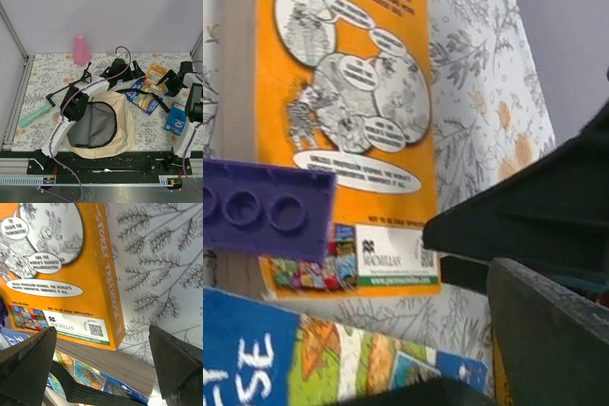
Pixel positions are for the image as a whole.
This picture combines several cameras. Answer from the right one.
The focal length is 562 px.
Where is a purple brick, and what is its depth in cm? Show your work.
Position in the image: (240, 207)
Opposite edges: (236, 252), (246, 163)
Span in the image = √((246 - 236)² + (252 - 163)²) = 90 px
Actual span ≈ 3.1 cm
Depth = focal length × actual span / span in the image = 562 × 3.1 / 90 = 19.4 cm
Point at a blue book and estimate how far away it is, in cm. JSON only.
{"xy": [294, 389], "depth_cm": 20.8}
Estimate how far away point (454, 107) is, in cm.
37.5
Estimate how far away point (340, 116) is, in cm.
25.1
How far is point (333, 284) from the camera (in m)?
0.23
